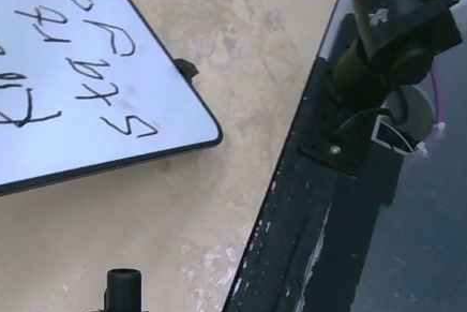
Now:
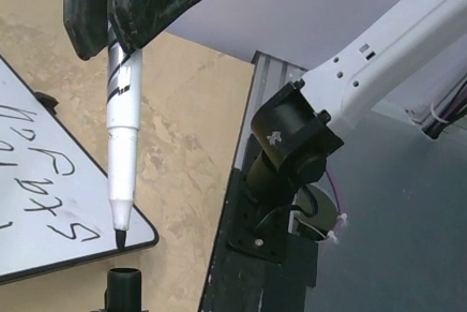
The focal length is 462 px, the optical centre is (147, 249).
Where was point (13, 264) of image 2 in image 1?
[60, 161]
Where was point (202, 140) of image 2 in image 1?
[286, 20]
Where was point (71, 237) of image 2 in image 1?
[125, 132]
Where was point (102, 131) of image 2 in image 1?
[169, 1]
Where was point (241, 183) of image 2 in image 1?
[325, 77]
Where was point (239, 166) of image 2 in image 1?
[325, 55]
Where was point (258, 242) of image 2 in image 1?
[334, 149]
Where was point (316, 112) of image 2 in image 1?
out of view
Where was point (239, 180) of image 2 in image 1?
[323, 73]
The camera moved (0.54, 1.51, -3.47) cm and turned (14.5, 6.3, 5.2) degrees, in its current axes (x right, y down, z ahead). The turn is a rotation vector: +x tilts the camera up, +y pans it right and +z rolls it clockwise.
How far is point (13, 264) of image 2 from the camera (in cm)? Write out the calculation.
Same point in image 1: (60, 161)
Lens distortion: small
Without the rotation = (60, 161) rotated by (-14.5, -6.3, -5.2) degrees = (5, 289)
Shift in y = 289 - 264 = 25 px
Pixels from centre = 289 - 249 = 40 px
Depth = (focal length * move down - pixels from centre * move ahead) / shift = (462 * 1.51 - 40 * (-3.47)) / 25 = (697.62 - (-138.8)) / 25 = 836.42 / 25 = 33.5 cm
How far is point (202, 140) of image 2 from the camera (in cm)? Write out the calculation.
Same point in image 1: (286, 20)
Lens distortion: small
Without the rotation = (286, 20) rotated by (-14.5, -6.3, -5.2) degrees = (209, 147)
Shift in x = 209 - 202 = 7 px, too small to triangulate
Depth by eye ~ 62.9 cm
